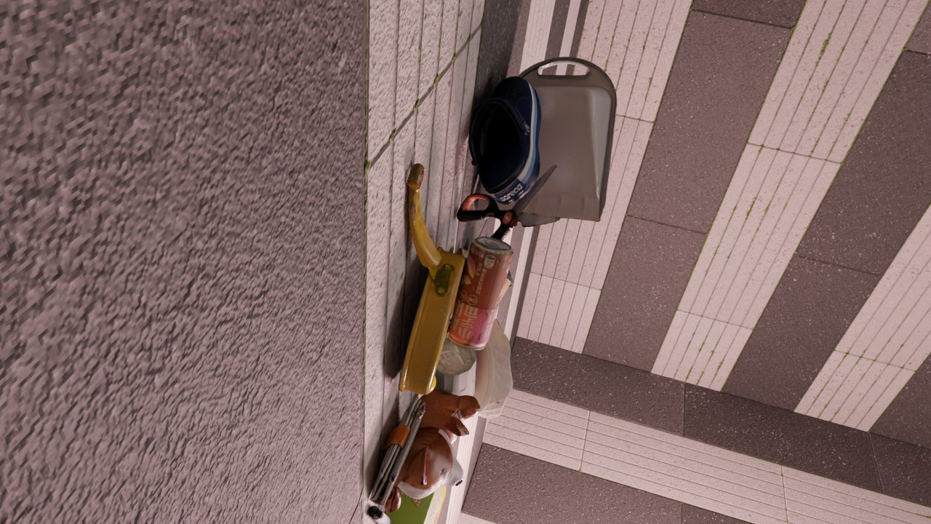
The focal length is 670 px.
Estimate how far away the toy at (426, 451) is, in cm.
105.0
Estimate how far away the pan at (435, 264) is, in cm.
82.5
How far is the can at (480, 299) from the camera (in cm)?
90.2
